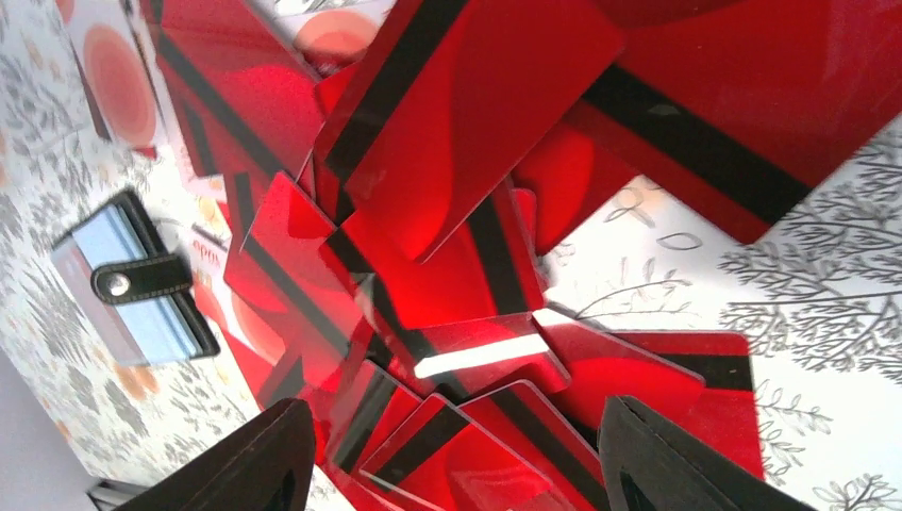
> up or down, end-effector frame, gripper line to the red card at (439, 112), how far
Should be 2.1 inches up.
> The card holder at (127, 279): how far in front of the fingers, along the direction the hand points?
Looks like 4.7 inches.
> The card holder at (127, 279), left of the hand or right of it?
Left!
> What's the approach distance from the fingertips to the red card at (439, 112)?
Estimated 2.4 inches.
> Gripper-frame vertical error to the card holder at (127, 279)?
It's 1.3 inches down.
